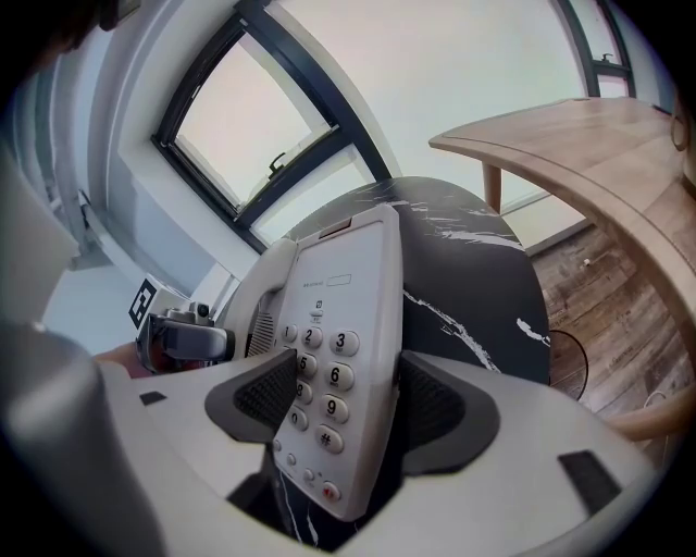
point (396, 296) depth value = 90 mm
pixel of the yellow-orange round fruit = Yellow-orange round fruit not found
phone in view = Yes
